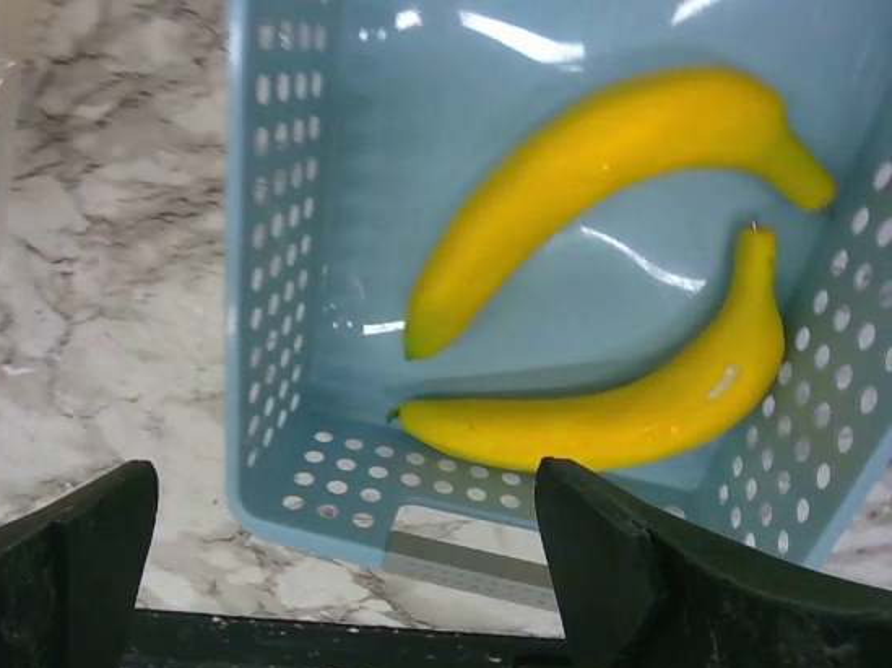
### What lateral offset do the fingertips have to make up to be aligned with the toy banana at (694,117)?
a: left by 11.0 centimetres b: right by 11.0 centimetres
b

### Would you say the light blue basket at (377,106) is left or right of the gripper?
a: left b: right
b

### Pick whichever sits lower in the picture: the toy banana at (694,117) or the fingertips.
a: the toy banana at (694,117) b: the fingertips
b

